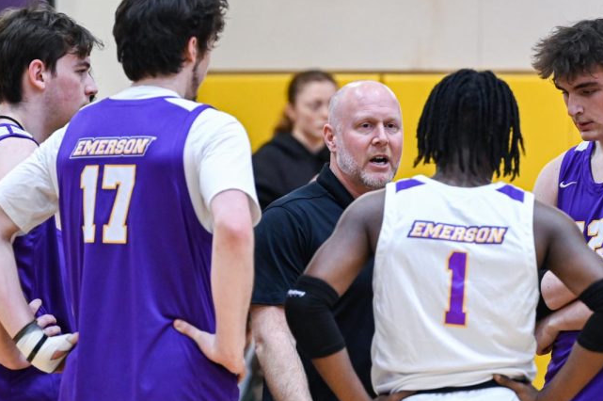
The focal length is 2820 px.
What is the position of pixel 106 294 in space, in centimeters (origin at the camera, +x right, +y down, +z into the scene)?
(-47, 23, 689)

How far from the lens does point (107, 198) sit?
6.90 metres

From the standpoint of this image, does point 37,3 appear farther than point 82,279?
Yes

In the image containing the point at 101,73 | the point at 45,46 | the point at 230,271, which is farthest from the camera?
the point at 101,73

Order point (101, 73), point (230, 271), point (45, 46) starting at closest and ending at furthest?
point (230, 271)
point (45, 46)
point (101, 73)

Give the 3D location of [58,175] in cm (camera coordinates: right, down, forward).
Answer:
(-61, -6, 711)

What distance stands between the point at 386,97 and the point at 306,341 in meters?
1.88

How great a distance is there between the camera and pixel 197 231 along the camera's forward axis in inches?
274

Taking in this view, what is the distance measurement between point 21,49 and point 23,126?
0.24 m

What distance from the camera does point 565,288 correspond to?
839 centimetres

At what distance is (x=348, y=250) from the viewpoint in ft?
22.6

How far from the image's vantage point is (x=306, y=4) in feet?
55.8

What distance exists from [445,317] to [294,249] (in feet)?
4.95

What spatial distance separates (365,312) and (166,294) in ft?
4.16

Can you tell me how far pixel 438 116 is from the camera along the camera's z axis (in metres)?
7.15

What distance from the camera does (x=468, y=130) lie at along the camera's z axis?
711cm

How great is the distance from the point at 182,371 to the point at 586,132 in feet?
7.83

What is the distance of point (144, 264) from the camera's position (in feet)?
22.5

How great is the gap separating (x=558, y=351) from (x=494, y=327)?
1737 mm

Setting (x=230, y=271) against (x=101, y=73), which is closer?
(x=230, y=271)

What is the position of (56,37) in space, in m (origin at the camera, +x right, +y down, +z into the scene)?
(-0.72, -0.48, 8.42)

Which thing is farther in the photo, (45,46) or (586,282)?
(45,46)

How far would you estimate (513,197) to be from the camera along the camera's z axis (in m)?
6.96
